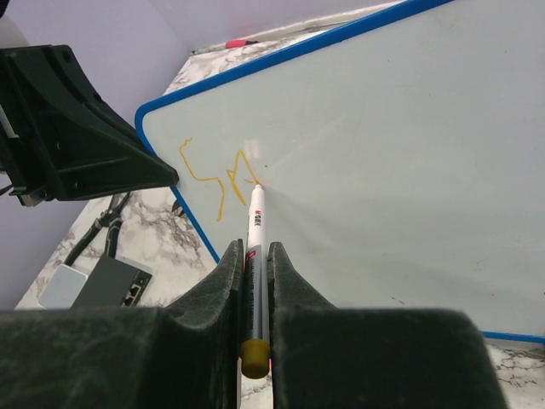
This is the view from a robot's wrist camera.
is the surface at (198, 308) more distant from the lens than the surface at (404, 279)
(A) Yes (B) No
(B) No
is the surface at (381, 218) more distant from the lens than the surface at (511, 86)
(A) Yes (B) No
(A) Yes
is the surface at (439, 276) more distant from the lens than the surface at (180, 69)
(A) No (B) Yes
(A) No
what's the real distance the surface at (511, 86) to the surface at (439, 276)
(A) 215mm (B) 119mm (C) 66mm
(B) 119mm
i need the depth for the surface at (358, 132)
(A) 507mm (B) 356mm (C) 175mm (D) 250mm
(C) 175mm
